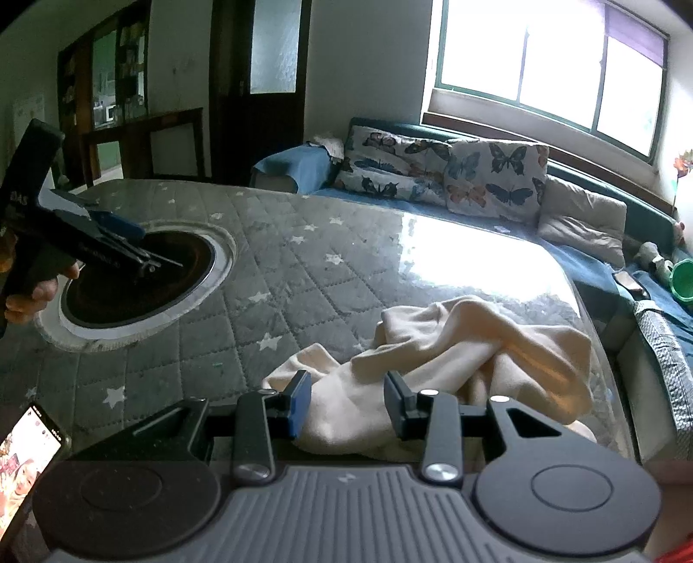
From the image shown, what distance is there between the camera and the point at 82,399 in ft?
0.659

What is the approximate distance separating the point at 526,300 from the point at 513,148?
1485 millimetres

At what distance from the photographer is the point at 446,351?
0.218m

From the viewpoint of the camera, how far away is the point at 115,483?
1.64 inches

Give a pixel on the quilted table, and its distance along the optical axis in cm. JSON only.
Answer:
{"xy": [355, 277], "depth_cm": 38.6}

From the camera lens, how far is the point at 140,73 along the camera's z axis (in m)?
2.175

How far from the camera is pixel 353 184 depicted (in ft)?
5.204

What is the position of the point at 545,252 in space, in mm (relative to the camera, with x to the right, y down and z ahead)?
(359, -87, 503)

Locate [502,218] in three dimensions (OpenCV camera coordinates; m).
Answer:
(0.812, -0.431, 1.520)

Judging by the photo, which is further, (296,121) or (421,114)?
(296,121)

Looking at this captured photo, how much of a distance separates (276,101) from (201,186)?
192.7 centimetres

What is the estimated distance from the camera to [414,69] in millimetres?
1539

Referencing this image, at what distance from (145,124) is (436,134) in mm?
1966

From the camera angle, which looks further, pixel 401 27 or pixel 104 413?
pixel 401 27

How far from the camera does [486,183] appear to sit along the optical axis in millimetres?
1522

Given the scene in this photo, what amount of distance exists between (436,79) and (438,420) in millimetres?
2767

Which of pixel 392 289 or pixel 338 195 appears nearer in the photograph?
pixel 392 289

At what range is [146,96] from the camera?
82.93 inches
